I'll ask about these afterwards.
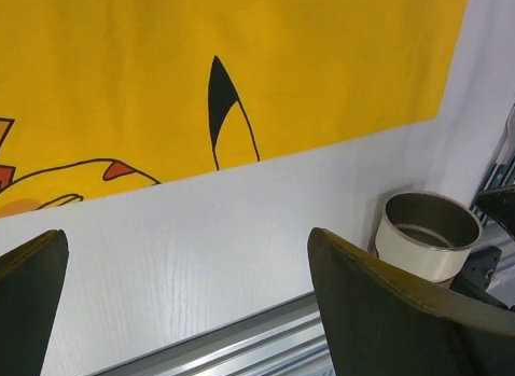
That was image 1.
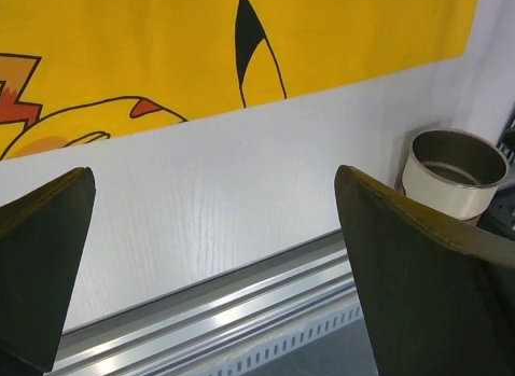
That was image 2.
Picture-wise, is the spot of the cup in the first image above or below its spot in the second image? Below.
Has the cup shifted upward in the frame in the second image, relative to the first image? Yes.
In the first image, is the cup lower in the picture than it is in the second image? Yes.
